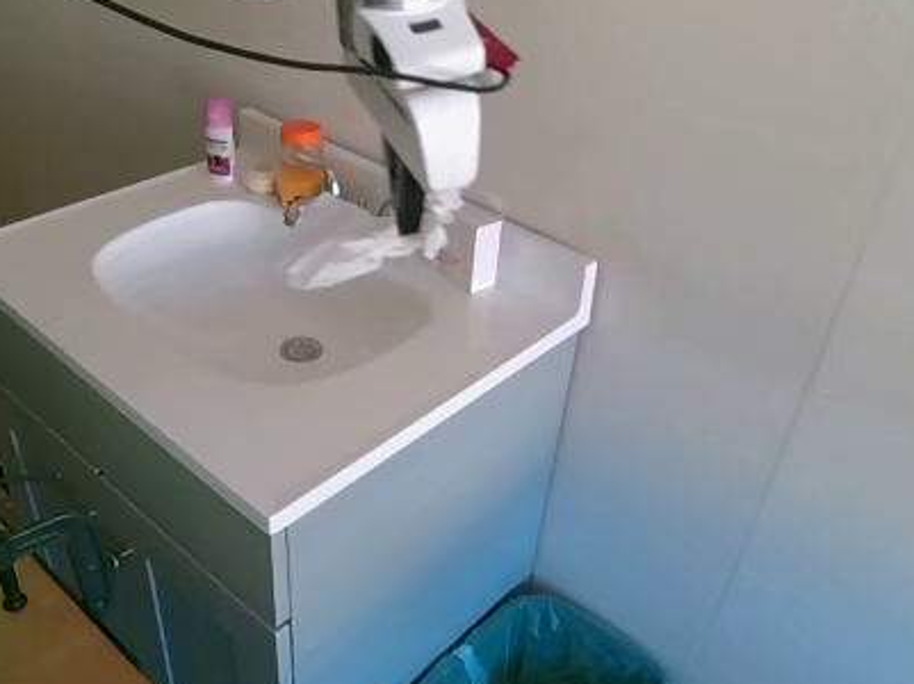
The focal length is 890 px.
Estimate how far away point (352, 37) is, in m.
0.626
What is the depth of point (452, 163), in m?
0.620
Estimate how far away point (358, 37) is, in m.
0.616
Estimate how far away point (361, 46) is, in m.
0.619
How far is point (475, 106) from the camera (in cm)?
60.4
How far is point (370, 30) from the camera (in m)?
0.600
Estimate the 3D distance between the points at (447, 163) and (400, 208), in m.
0.129
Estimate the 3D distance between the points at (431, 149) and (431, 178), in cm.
2.2
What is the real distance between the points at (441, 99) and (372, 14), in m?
0.074
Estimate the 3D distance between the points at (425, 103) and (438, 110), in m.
0.010
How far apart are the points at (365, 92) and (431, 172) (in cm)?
14.2
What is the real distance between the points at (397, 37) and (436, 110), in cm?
5.3
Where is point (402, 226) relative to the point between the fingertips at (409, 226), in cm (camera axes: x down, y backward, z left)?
0.2, 1.3, 0.6
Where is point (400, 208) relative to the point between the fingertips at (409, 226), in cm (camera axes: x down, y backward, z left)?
-1.1, 2.7, 0.8
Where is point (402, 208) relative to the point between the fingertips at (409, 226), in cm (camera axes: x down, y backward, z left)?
-1.1, 3.0, 0.6
